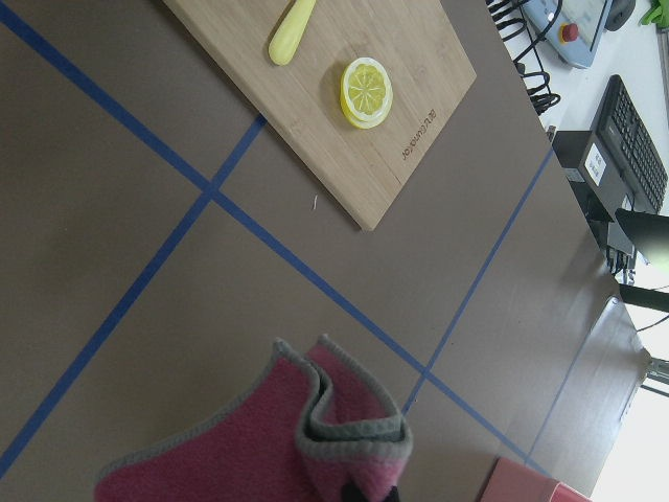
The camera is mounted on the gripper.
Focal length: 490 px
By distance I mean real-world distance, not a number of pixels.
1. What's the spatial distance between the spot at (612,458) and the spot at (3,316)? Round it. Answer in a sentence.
A string stretched from the spot at (612,458) to the spot at (3,316) would measure 132 centimeters.
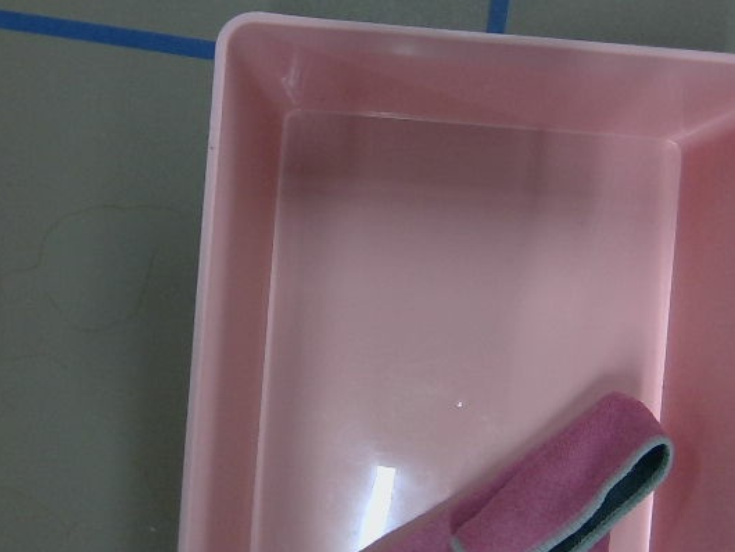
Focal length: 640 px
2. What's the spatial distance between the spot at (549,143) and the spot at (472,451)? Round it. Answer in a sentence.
A string stretched from the spot at (549,143) to the spot at (472,451) would measure 18 centimeters.
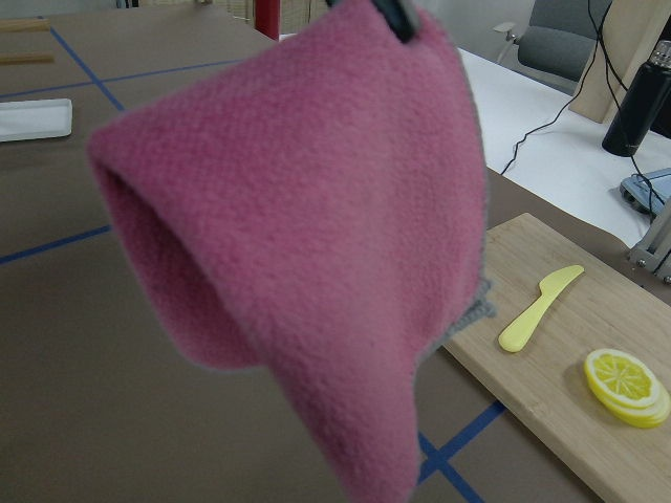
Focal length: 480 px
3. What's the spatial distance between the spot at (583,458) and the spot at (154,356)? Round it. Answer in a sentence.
A string stretched from the spot at (583,458) to the spot at (154,356) would measure 35 centimeters.
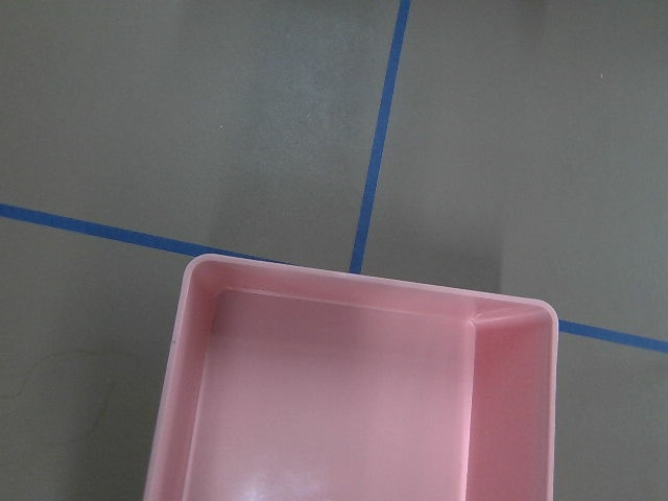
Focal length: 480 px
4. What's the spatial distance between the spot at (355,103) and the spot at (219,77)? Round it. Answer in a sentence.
A string stretched from the spot at (355,103) to the spot at (219,77) would measure 12 centimeters.
